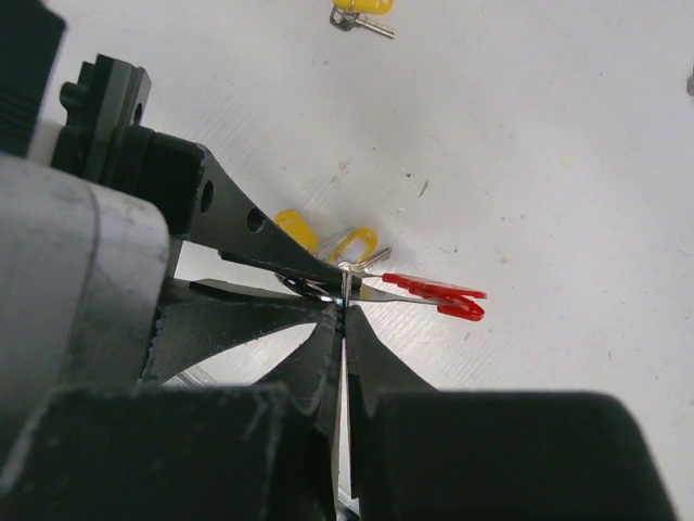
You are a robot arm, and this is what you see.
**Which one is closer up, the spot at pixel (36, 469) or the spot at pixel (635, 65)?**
The spot at pixel (36, 469).

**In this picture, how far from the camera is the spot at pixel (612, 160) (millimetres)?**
350 mm.

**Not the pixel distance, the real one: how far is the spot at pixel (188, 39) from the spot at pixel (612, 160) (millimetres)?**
358 mm.

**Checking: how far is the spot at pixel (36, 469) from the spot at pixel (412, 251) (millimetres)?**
327 mm.

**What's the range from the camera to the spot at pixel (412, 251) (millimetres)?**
348 mm.

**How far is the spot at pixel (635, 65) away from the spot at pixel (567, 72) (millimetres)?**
58 mm.

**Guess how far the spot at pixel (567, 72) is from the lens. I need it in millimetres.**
343 mm.

